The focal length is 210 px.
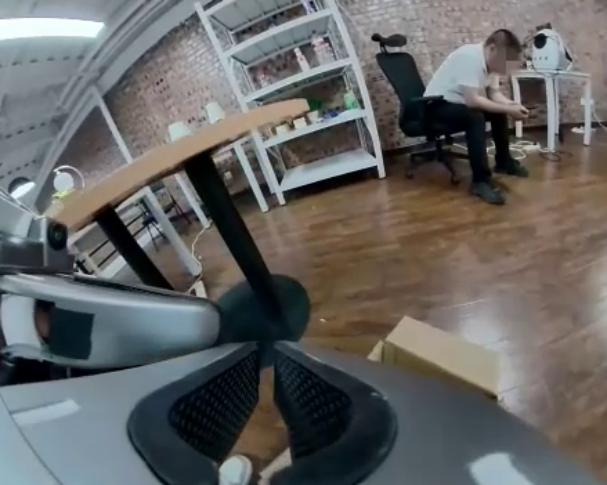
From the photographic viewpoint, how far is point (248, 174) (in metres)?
1.79

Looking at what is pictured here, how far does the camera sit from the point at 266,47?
1.44 metres

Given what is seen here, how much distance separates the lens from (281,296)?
3.143 ft

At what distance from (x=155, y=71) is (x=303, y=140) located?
6.991 ft

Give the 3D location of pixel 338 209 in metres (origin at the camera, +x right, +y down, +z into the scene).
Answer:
(0.258, -0.243, 1.543)

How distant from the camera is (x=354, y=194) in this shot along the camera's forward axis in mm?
1690

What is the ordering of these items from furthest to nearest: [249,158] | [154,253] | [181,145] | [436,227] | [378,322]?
1. [249,158]
2. [154,253]
3. [436,227]
4. [378,322]
5. [181,145]

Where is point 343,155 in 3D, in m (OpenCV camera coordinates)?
(0.446, -0.921, 2.148)

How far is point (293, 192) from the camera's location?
213.0 centimetres

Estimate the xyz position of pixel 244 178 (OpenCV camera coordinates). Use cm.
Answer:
(-73.6, -81.2, 248.6)

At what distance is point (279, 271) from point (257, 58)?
2.16m

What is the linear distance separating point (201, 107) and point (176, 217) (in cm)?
164.4

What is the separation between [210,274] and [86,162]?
3911 mm

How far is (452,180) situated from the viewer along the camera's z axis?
1363mm

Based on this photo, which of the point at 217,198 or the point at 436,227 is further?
the point at 436,227

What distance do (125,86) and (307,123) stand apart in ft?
8.87

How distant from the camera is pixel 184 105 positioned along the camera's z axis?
2022 mm

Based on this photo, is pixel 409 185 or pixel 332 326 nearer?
pixel 332 326

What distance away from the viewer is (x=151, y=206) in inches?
39.97

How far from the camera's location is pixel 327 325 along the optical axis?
0.77m

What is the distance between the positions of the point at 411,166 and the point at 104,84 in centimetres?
410.7

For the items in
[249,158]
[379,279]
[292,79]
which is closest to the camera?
[379,279]
